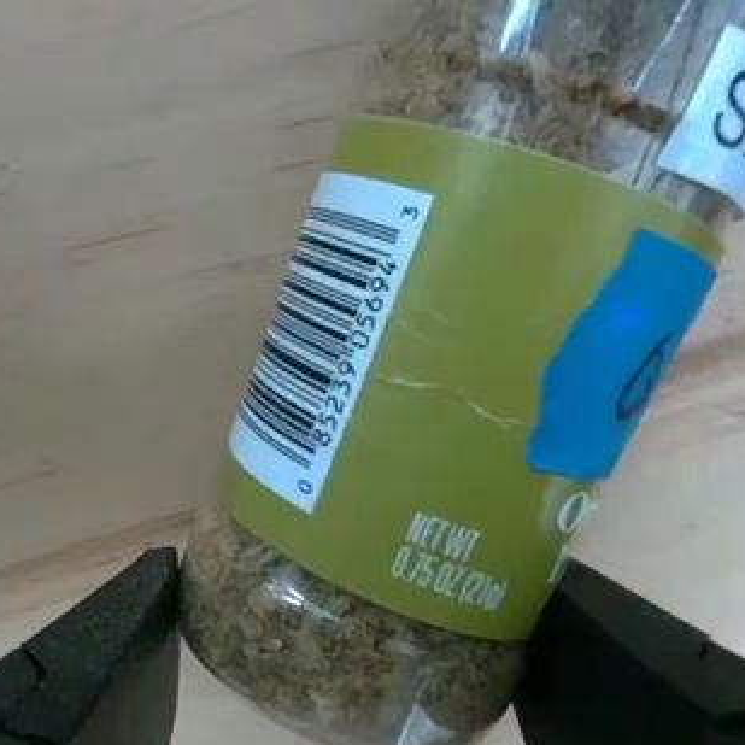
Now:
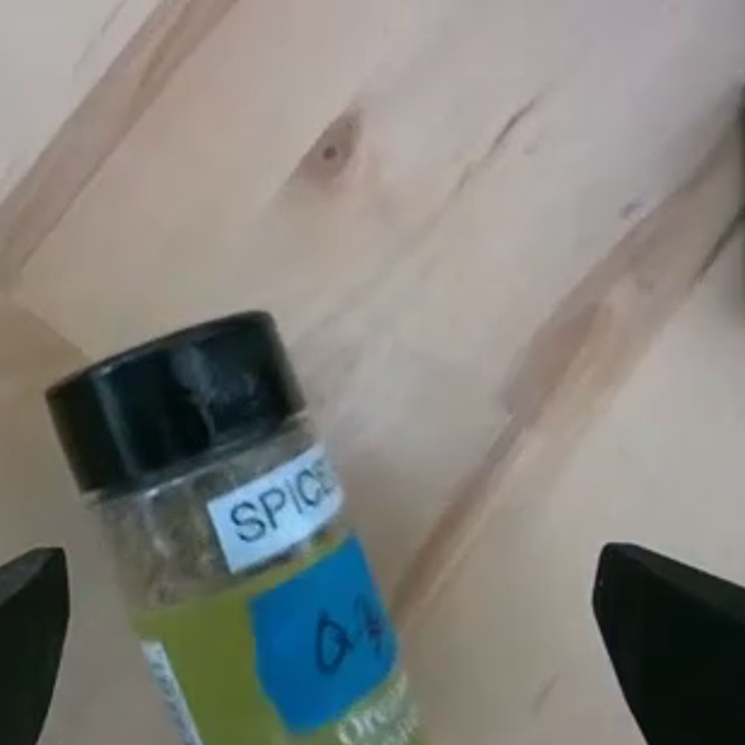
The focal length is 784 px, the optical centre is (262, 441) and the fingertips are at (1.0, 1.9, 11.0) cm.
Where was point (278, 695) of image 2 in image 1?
[552, 395]
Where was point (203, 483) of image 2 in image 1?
out of view
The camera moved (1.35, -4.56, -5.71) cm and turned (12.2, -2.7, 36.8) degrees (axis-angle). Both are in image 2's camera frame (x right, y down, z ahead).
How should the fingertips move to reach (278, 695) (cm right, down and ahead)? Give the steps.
Same point in image 1: (552, 395)
Lens distortion: small
Corrected for the turn = (552, 395) rotated by (-12.2, 2.7, -36.8) degrees = (553, 374)
Disparity in y = 374 - 695 = -321 px
Pixels from centre = 374 - 441 = -67 px
Depth = (focal length * move down - pixels from centre * move ahead) / disparity = (784 * (-4.56) - (-67) * (-5.71)) / (-321) = (-3575.04 - 382.57) / (-321) = -3957.61 / (-321) = 12.3 cm
Right of the camera = (x - centre x) * depth / focal length = (278 - 262) * 12.3 / 784 = 0.3 cm
Down from the camera = (y - centre y) * depth / focal length = (695 - 441) * 12.3 / 784 = 4.0 cm
Offset = (right, down, depth) - fingertips = (0.3, 4.0, 12.3) - (1.0, 1.9, 11.0) = (-0.7, 2.1, 1.3) cm
Is that point where the fingertips would close? no
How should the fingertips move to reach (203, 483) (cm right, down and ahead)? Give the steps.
Same point in image 1: out of view, so can't triangulate
Depth by eye ~ 12.4 cm
Right of the camera = (x - centre x) * depth / focal length = (203 - 262) * 12.4 / 784 = -0.9 cm
Down from the camera = (y - centre y) * depth / focal length = (483 - 441) * 12.4 / 784 = 0.7 cm
Offset = (right, down, depth) - fingertips = (-0.9, 0.7, 12.4) - (1.0, 1.9, 11.0) = (-1.9, -1.2, 1.4) cm
Is that point where the fingertips would close? no
